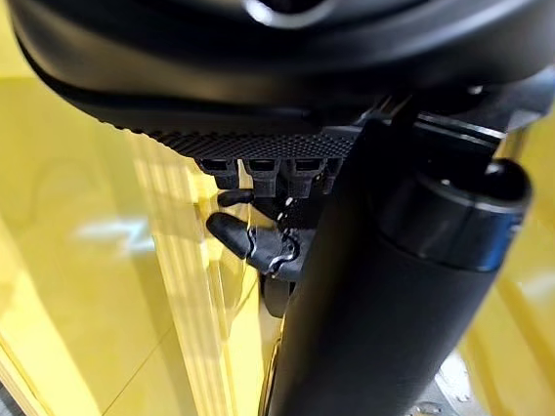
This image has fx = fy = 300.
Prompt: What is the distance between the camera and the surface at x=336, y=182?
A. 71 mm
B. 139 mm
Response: A

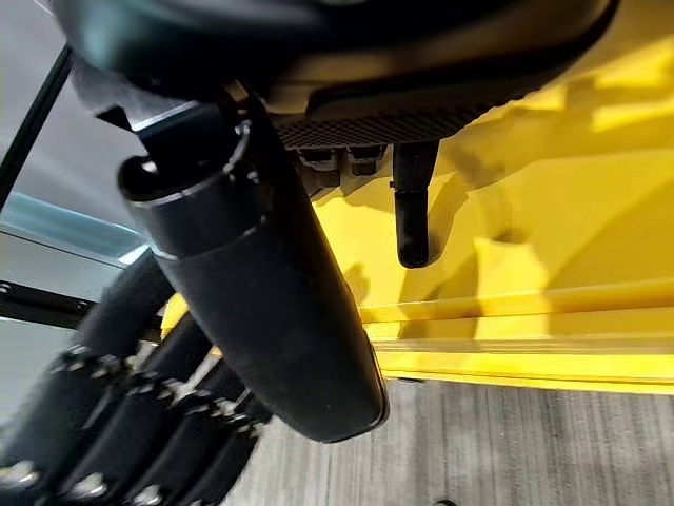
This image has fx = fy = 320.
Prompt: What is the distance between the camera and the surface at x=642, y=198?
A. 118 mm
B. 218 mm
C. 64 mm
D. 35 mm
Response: A

